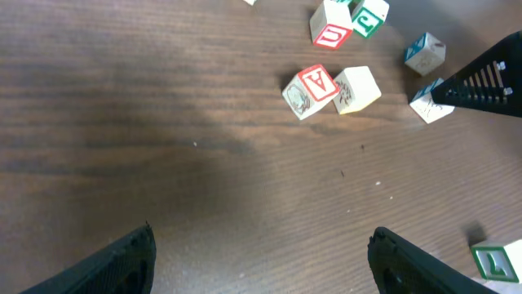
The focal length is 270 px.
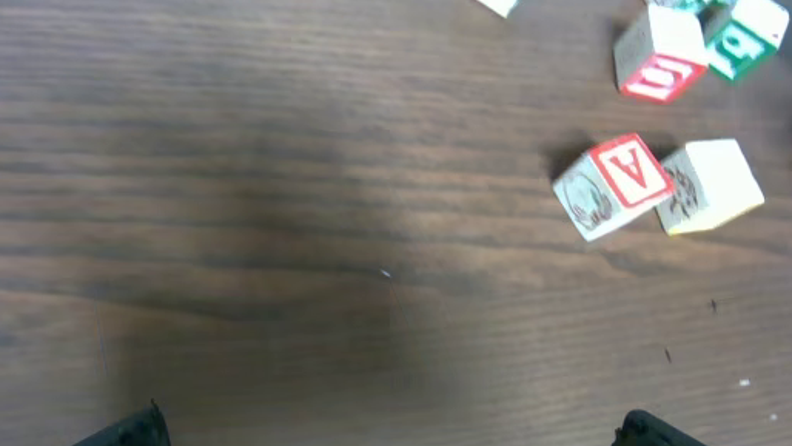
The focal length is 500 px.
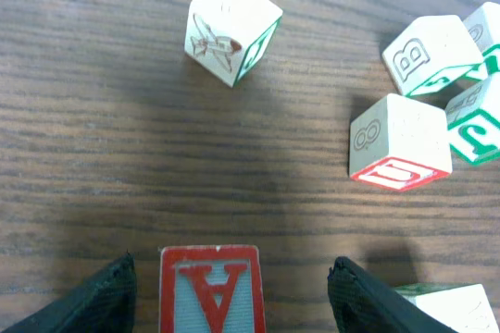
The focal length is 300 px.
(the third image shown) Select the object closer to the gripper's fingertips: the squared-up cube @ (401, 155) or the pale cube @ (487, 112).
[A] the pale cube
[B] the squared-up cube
B
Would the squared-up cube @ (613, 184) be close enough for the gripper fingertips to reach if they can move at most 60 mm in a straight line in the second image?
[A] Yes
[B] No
B
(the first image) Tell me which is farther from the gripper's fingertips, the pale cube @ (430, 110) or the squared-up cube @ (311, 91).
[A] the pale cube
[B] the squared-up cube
A
